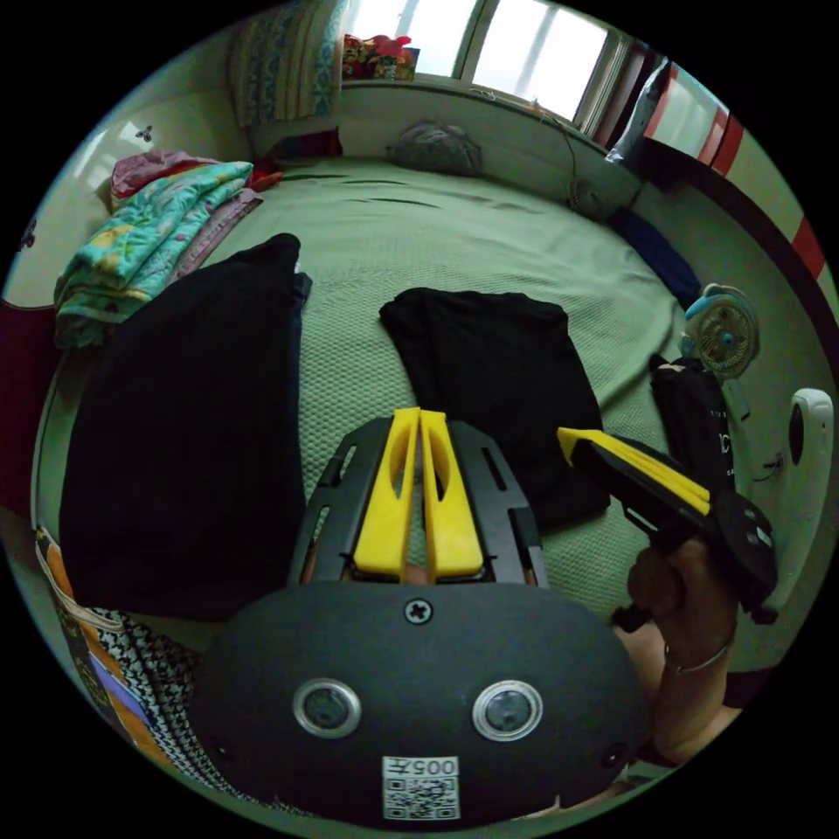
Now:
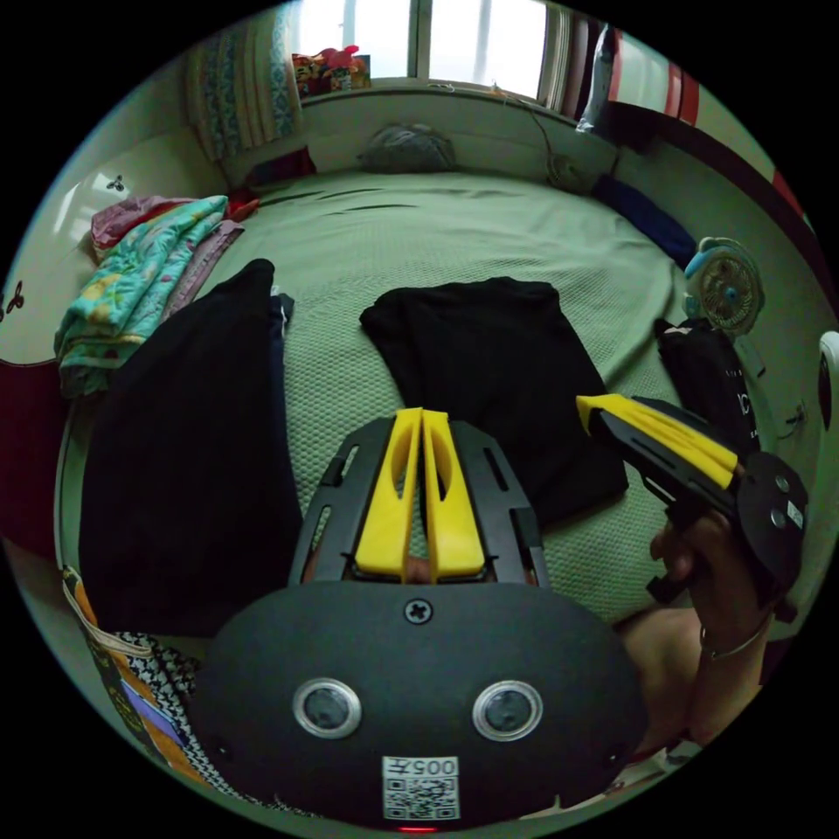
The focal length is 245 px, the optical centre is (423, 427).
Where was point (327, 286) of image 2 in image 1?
[346, 272]
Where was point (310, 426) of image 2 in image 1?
[321, 411]
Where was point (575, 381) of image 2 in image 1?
[573, 402]
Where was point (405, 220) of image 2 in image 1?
[428, 220]
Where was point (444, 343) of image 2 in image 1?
[459, 348]
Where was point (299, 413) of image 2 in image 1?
[310, 397]
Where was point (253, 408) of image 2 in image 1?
[268, 386]
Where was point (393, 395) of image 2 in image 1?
[407, 391]
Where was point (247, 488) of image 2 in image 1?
[254, 467]
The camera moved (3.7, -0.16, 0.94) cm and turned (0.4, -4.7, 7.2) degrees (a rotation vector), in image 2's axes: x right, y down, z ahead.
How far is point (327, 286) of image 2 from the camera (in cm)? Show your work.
Match in image 1: (346, 272)
Lens distortion: too large to triangulate
Estimated depth ≈ 40.5 cm
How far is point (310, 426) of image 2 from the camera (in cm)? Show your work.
Match in image 1: (321, 411)
Lens distortion: small
Corrected for the turn = (321, 411) rotated by (-0.4, 4.7, -7.2) degrees = (343, 424)
Disparity in x = 343 − 310 = 33 px
Pixels from centre = 343 − 423 = -80 px
Depth = (focal length × move right − pixels from centre × move ahead) / disparity = (245 × 3.7 − (-80) × 0.94) / 33 = (906.5 − (-75.2)) / 33 = 981.7 / 33 = 29.7 cm
